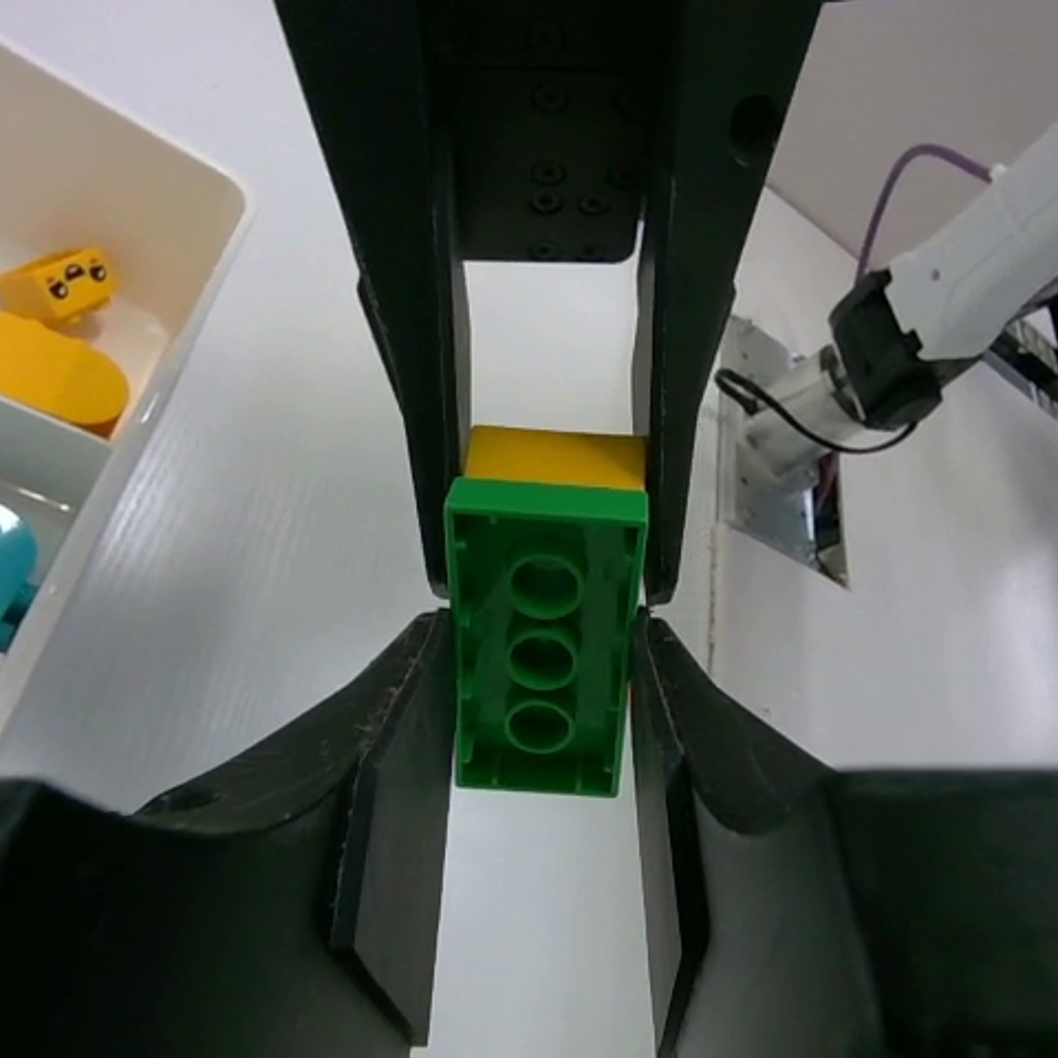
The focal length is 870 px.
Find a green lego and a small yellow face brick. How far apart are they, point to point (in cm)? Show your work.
Green lego: at (543, 556), depth: about 13.9 cm
Small yellow face brick: at (58, 287), depth: about 34.2 cm
Difference in the image plane: about 22.8 cm
Depth difference = 34.2 - 13.9 = 20.3 cm
Distance = sqrt(difference in the image plane^2 + depth difference^2) = sqrt(22.8^2 + 20.3^2) = 30.5 cm
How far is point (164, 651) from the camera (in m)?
0.345
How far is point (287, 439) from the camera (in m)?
0.415
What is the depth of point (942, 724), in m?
0.649
